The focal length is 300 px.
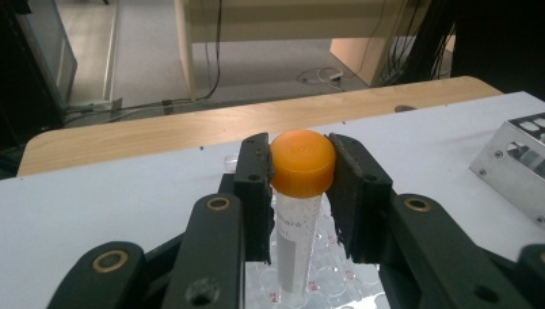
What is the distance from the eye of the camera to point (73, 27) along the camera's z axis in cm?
222.5

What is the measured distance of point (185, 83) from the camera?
1766mm

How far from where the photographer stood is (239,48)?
88.41 inches

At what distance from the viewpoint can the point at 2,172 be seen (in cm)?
114.0

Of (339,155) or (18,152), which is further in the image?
(18,152)

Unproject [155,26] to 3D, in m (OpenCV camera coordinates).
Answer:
(-0.967, -1.056, 2.398)

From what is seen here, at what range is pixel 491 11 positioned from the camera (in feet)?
3.799

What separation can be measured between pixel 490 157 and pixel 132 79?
183.6cm

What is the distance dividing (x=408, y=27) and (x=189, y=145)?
171.7cm

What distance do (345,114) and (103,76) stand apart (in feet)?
5.710

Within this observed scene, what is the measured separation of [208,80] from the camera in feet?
5.965

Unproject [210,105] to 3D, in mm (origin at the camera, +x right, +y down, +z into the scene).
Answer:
(-339, -272, 1613)

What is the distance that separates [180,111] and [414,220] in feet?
5.196

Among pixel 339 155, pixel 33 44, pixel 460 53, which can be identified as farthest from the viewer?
pixel 460 53

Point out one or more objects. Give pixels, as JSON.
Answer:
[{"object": "clear rack", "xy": [327, 273]}, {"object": "clear tube", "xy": [293, 241]}]

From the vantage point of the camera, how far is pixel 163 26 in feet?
7.913

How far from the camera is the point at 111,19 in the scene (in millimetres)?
2420

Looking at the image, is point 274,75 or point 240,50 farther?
point 240,50
